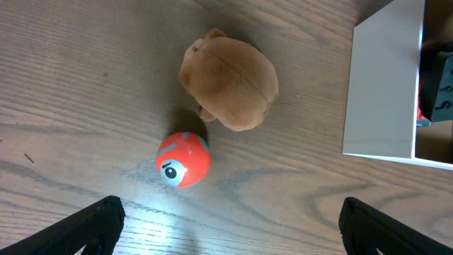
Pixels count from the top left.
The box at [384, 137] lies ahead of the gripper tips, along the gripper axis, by 5.7 in.
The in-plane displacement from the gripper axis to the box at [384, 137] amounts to 6.7 in to the right and 1.8 in down.
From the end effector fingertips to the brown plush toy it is 5.8 in.
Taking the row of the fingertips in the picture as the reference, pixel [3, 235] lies below it.
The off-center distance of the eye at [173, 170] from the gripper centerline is 2.1 in to the left.
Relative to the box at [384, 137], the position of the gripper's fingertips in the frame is lower.
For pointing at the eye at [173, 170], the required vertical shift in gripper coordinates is down.
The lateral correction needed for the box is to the right.
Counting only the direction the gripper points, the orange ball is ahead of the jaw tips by 4.6 in.
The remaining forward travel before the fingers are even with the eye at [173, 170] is 4.4 in.
